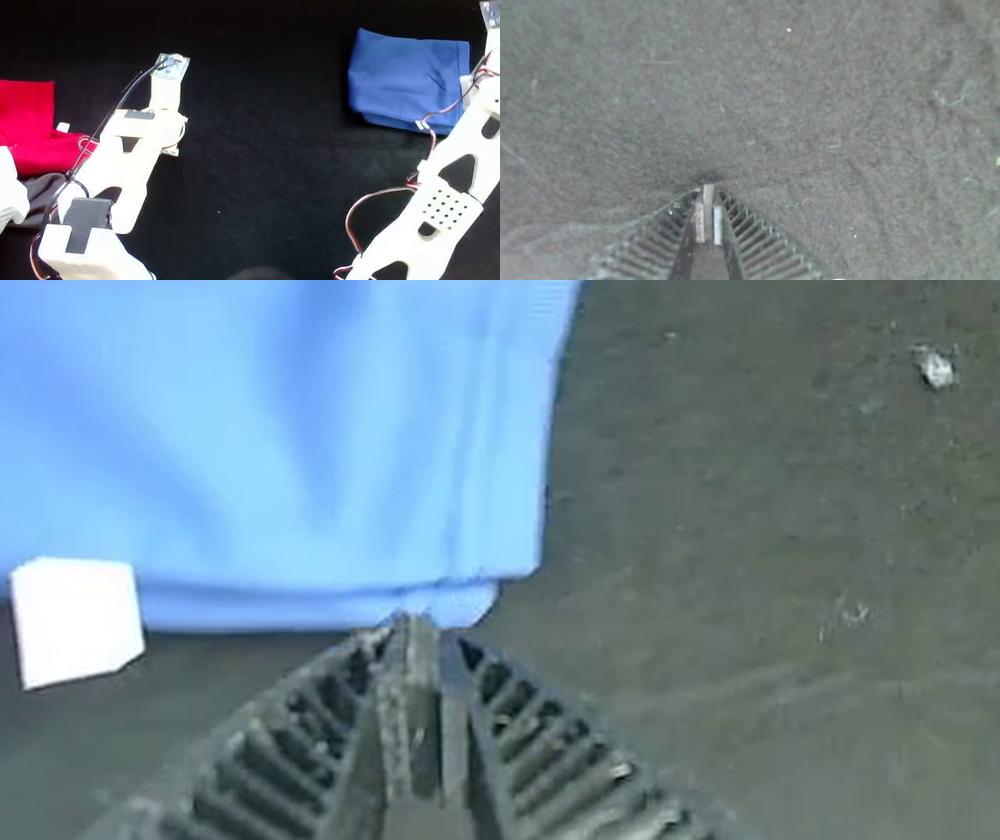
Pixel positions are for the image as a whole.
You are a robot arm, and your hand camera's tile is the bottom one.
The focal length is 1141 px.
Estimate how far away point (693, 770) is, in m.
0.24
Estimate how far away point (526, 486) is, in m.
0.21
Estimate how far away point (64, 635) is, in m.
0.19
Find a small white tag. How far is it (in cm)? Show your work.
Location: (75, 621)
Edges: (69, 558), (85, 677)
Span in the image = sqrt((85 - 69)^2 + (677 - 558)^2) = 120 px
Real span ≈ 2.0 cm
Distance from the camera = focal length * real span / span in the image = 1141 * 2.0 / 120 = 19.0 cm
